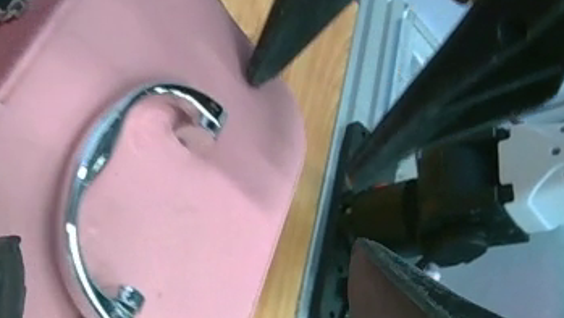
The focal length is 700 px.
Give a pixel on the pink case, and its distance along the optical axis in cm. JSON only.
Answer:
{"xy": [204, 257], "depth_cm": 23.8}

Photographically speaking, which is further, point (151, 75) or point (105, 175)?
point (151, 75)

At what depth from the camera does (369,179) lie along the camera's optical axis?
25.4cm

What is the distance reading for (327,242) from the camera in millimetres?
581

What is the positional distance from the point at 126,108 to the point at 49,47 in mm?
30

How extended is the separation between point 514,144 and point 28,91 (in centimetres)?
38.9

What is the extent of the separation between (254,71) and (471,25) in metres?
0.088

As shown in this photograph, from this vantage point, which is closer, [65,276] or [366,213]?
[65,276]

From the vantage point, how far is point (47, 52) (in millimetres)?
205

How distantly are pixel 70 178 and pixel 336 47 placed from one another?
0.508 meters

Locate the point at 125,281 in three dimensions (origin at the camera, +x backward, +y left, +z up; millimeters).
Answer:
(-208, 48, -37)

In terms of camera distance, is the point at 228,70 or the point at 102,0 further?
the point at 228,70

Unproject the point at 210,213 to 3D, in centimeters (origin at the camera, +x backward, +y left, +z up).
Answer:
(-24.6, 2.6, -1.9)

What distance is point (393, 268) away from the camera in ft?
0.408

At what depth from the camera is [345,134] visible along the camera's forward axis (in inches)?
25.41

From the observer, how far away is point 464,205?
0.507m

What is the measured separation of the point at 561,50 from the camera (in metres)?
0.229

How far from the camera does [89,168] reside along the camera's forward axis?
202mm
